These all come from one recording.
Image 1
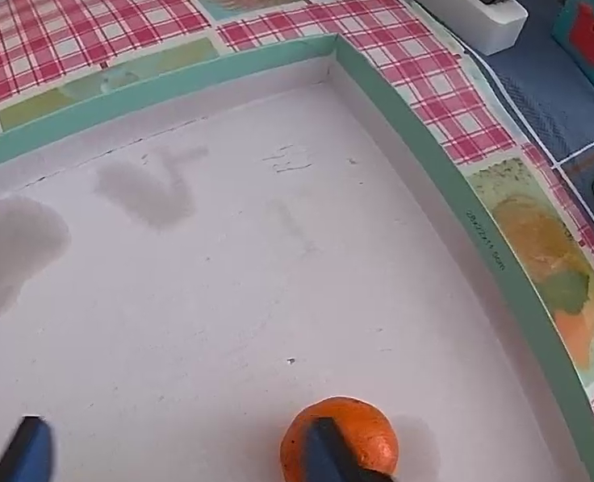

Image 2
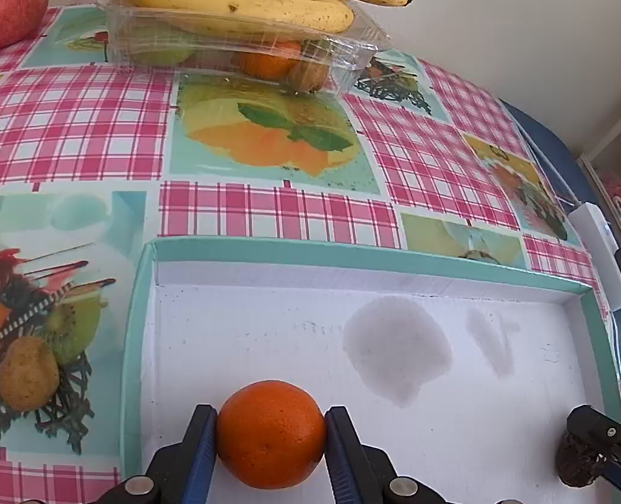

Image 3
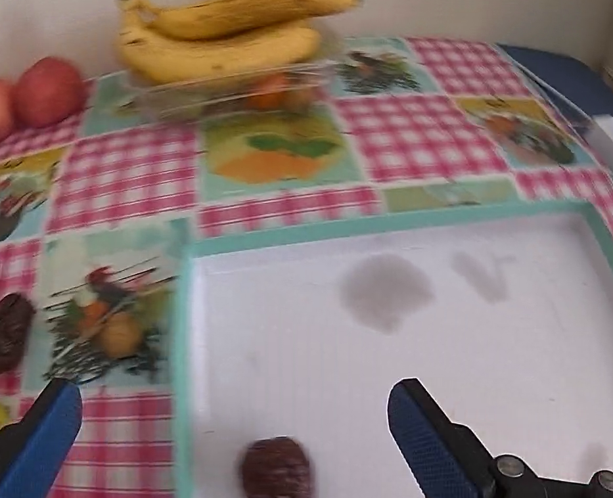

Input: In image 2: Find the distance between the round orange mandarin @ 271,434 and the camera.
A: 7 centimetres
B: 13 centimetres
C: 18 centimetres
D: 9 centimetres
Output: D
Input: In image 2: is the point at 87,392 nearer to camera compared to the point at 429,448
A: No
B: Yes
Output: B
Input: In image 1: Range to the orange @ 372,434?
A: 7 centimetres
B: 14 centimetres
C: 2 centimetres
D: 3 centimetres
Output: B
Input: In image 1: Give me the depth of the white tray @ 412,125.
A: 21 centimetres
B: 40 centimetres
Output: A
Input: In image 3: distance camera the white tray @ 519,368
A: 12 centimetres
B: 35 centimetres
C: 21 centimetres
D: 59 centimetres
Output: C
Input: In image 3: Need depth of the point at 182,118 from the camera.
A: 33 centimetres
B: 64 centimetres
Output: A
